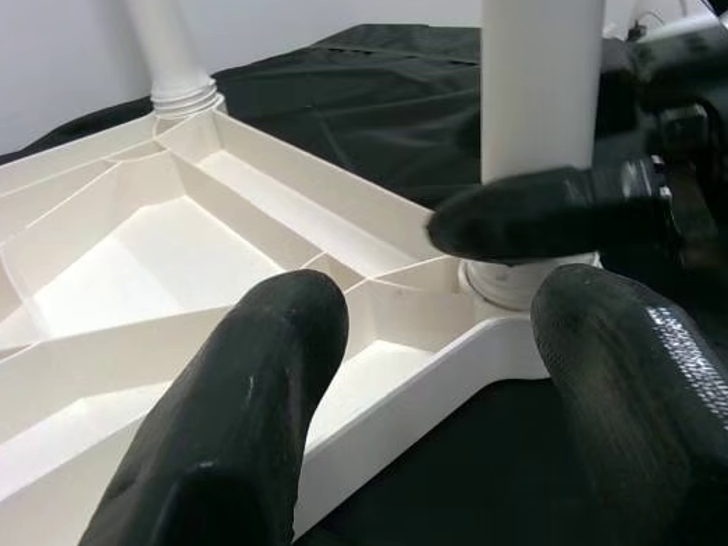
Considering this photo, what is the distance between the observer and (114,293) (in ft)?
0.919

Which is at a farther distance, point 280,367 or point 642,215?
point 642,215

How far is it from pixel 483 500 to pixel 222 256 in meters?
0.179

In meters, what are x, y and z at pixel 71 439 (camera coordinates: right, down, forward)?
(-0.105, 0.060, 0.210)

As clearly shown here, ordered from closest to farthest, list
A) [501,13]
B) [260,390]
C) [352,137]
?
[260,390], [501,13], [352,137]

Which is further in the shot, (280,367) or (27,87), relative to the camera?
(27,87)

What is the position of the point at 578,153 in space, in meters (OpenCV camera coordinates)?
(0.066, -0.037, 0.172)

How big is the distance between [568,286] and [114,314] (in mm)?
231

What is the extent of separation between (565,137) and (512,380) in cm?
9.4

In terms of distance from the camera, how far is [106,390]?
22.7 centimetres

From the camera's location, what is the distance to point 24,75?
442 millimetres

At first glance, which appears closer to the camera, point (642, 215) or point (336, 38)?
point (642, 215)

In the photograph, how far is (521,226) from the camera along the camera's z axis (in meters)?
0.168

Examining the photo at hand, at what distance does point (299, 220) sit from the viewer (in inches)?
12.31

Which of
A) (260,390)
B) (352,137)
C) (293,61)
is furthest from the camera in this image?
(293,61)

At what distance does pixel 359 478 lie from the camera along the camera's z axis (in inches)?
7.24

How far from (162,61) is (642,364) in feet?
1.247

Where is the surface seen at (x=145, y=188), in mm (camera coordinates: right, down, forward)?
(-130, -50, 342)

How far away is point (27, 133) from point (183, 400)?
481 millimetres

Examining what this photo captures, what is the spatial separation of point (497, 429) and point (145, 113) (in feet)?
1.255

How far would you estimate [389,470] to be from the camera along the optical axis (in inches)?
7.63

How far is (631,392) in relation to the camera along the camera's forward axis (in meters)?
0.066

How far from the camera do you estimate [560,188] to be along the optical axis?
164 millimetres
